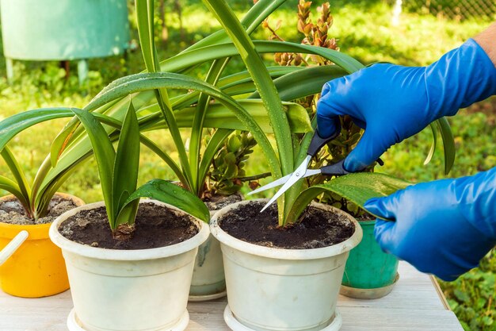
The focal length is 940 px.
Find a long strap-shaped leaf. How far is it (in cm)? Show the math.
Pixel: (260, 48)
Edge pixels: (160, 64), (360, 63)
Span in the image = √((360 - 160)² + (64 - 63)²) = 200 px
Actual span ≈ 24.0 cm
Distance from the camera = focal length · actual span / span in the image = 940 · 24.0 / 200 = 112.8 cm
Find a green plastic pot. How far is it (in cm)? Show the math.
Pixel: (369, 268)
Edge pixels: (367, 298), (372, 221)
Span in the image = √((372 - 367)² + (298 - 221)²) = 77 px
Actual span ≈ 9.7 cm
Distance from the camera = focal length · actual span / span in the image = 940 · 9.7 / 77 = 118.4 cm
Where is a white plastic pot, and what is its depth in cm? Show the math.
Pixel: (208, 271)
Edge pixels: (205, 300), (215, 211)
Span in the image = √((215 - 205)² + (300 - 211)²) = 90 px
Actual span ≈ 11.0 cm
Distance from the camera = focal length · actual span / span in the image = 940 · 11.0 / 90 = 114.9 cm
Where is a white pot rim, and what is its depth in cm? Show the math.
Pixel: (125, 253)
Edge pixels: (51, 237), (204, 240)
Span in the image = √((204 - 51)² + (240 - 237)²) = 153 px
Actual span ≈ 16.5 cm
Distance from the camera = focal length · actual span / span in the image = 940 · 16.5 / 153 = 101.4 cm
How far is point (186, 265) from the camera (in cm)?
104.3
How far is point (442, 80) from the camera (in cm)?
107.9
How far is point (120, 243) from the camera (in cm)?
103.9
